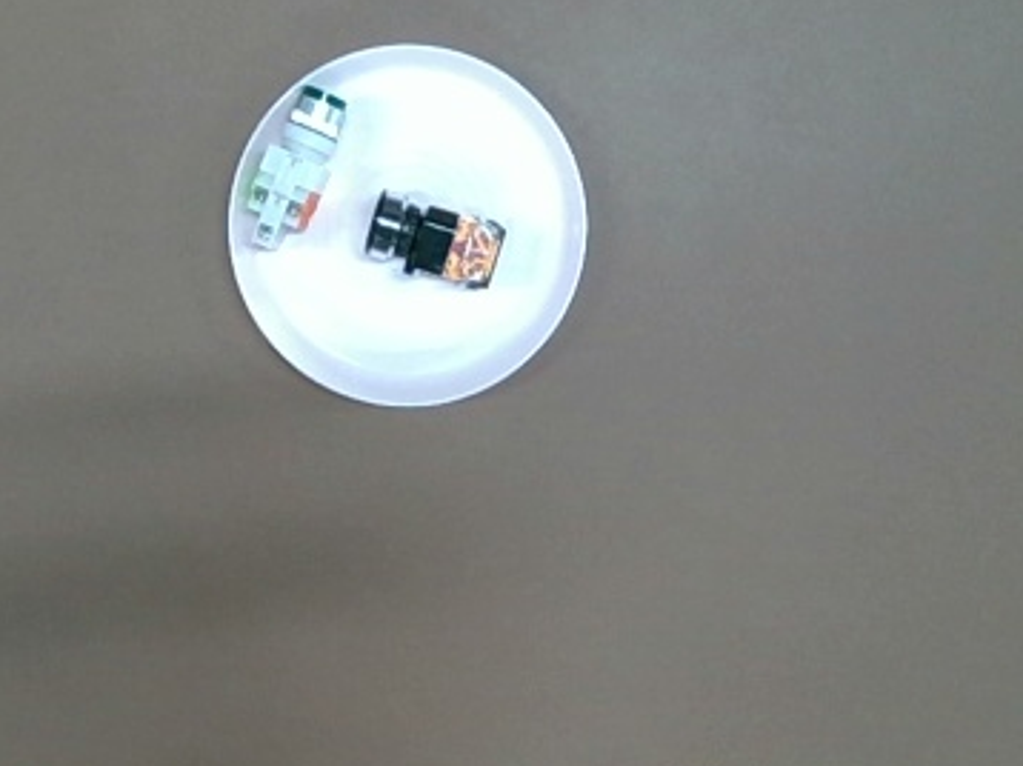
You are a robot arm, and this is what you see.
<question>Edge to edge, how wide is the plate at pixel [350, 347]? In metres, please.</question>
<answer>0.186</answer>
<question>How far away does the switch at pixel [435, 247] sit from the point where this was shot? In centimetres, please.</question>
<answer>55.8</answer>
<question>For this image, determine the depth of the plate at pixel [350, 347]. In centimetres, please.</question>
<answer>59.1</answer>
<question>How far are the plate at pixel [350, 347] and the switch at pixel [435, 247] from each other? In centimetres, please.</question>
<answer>7.4</answer>
